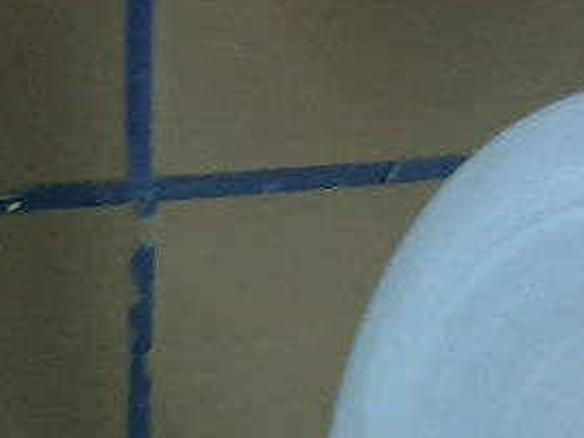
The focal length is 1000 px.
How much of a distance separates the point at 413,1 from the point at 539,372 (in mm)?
224

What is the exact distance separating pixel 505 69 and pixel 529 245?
231mm

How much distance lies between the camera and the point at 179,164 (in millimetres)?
381

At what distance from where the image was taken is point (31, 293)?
1.234ft

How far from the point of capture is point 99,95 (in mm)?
361

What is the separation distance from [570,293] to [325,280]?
22.1 centimetres

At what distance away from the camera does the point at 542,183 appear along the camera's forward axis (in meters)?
0.200

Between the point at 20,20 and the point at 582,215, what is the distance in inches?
8.55

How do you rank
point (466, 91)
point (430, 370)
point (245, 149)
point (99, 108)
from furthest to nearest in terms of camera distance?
point (466, 91)
point (245, 149)
point (99, 108)
point (430, 370)

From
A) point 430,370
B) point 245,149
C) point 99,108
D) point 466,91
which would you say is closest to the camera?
point 430,370

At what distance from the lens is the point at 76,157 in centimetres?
36.5

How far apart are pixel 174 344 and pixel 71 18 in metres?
0.138

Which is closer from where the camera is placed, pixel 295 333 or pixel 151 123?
pixel 151 123

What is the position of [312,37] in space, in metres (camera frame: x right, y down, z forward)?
(0.008, -0.070, 0.383)

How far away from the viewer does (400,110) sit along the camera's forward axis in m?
0.407

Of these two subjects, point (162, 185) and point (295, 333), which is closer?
point (162, 185)

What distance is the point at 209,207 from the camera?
1.284 feet

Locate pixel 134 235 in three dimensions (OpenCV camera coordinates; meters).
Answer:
(-0.061, 0.006, 0.384)

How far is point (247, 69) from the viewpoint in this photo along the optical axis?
14.89 inches

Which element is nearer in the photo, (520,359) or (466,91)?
(520,359)

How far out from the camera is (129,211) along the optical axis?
380mm

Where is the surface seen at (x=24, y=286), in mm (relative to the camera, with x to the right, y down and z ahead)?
(-102, 26, 374)

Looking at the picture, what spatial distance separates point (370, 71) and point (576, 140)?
0.202 meters
